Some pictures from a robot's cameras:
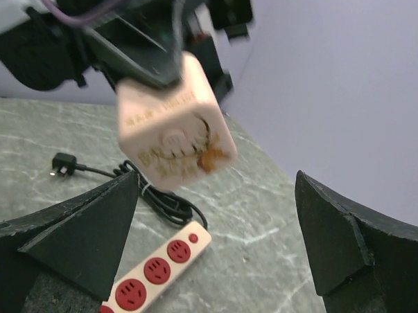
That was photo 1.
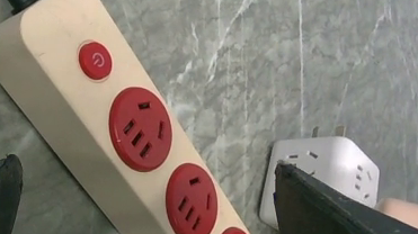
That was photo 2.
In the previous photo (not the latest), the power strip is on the left.
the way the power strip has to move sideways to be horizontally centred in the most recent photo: right.
